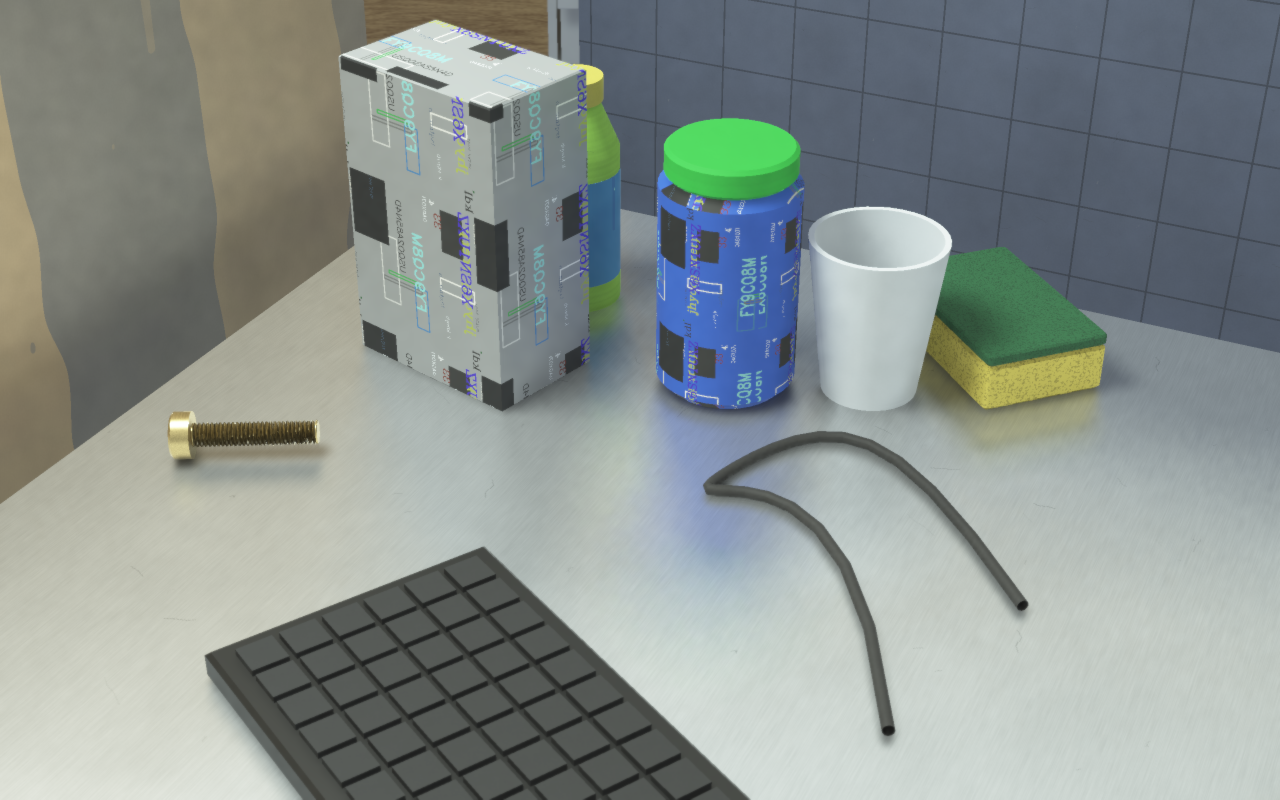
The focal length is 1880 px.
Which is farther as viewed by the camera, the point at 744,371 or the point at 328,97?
the point at 328,97

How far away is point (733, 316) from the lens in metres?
0.898

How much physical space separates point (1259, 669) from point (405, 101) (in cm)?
45.6

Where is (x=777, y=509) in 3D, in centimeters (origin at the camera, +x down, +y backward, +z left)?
(5.0, -85.9, -6.3)

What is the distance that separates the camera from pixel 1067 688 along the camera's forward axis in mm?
753

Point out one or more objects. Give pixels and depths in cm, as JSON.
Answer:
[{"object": "bolt", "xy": [234, 434], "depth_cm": 88.6}]

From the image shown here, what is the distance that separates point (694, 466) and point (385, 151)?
0.213 metres

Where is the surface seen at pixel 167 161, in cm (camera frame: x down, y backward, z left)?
(-12.9, -101.7, 25.6)

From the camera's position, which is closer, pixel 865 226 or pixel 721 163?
pixel 721 163

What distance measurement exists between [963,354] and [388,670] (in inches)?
14.00

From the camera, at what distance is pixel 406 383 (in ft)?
3.125

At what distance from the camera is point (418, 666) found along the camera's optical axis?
74.1cm

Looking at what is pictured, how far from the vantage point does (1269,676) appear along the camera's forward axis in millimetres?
760

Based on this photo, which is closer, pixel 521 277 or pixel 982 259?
pixel 521 277

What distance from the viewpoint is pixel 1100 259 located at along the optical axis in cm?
121.3

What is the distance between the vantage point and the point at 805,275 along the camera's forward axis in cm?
105.4

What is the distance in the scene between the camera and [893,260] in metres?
0.944

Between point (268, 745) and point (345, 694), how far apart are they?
0.113 ft
